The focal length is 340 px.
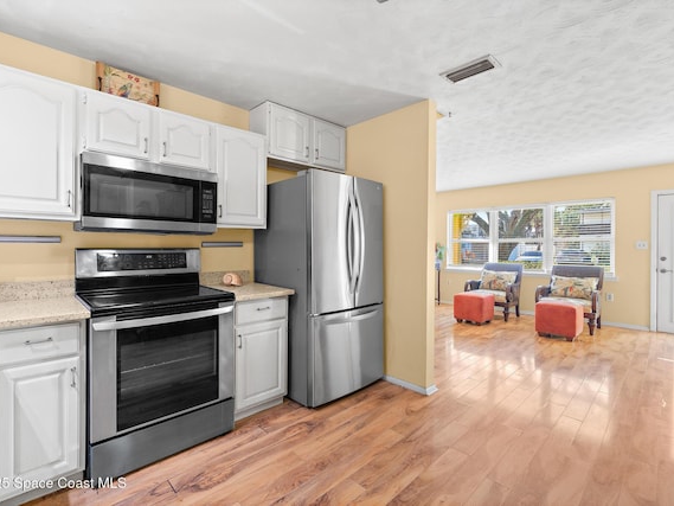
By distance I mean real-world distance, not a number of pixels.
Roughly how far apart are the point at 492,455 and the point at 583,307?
3.84 meters

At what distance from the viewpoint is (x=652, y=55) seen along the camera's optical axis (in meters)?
2.18

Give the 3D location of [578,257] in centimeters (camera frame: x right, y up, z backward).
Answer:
(421, -8, -579)

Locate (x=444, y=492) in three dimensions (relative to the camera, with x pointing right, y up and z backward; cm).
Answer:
(57, -125, -176)

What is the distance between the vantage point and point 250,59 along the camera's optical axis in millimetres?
2329

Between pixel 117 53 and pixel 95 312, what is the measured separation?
67.0 inches

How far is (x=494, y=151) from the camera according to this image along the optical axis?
4424 mm

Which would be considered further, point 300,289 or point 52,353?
point 300,289

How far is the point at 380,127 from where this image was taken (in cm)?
327

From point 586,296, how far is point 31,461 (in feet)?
20.5

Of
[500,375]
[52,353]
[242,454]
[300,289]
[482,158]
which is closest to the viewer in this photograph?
[52,353]

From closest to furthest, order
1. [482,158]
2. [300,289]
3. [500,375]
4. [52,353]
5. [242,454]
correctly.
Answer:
[52,353] < [242,454] < [300,289] < [500,375] < [482,158]

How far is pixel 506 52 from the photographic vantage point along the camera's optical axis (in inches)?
86.5

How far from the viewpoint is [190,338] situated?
7.01 ft

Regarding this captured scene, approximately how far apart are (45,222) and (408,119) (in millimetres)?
2823

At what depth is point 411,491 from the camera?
5.80ft

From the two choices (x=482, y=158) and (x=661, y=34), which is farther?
(x=482, y=158)

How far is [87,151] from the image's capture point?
2078 mm

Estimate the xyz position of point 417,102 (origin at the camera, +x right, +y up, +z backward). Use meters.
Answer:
(0.71, 1.32, -2.95)

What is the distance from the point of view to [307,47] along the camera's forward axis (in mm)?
2183

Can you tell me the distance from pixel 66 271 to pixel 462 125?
3.64 m

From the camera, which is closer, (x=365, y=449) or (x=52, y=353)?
(x=52, y=353)

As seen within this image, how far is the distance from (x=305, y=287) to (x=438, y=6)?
77.5 inches
